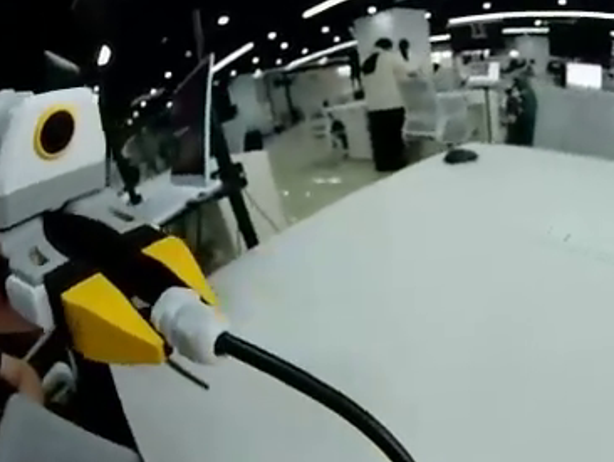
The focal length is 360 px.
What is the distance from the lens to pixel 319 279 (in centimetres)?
52.0

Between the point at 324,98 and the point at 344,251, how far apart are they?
5.515 meters

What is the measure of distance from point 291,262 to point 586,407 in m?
0.484

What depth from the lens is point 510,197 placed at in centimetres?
62.1

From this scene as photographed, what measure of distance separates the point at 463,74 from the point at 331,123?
1.839 metres

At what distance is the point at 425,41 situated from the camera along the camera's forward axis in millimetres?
5302

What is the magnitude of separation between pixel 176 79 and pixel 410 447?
6.494m

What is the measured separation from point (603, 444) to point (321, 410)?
24.9 cm

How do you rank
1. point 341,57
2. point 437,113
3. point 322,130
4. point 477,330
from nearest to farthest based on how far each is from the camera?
point 477,330 < point 437,113 < point 322,130 < point 341,57

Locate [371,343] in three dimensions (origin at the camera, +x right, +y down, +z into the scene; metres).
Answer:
(0.067, 0.119, 0.360)

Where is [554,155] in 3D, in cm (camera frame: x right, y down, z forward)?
(69.3, -26.1, 84.6)

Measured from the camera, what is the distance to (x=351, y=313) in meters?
0.420

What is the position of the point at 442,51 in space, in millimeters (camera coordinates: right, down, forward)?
(2001, -3173, 5218)

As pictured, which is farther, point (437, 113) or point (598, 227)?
point (437, 113)

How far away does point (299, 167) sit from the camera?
5.061 meters

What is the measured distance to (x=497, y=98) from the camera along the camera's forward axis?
3290mm

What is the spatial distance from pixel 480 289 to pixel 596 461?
25.4 centimetres

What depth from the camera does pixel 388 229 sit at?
2.021 feet

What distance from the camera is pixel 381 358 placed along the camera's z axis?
33.4cm

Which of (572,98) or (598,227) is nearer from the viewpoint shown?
(598,227)

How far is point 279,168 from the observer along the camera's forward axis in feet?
16.973

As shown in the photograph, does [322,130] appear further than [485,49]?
Yes

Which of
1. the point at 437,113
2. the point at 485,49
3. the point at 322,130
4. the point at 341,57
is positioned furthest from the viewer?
the point at 341,57
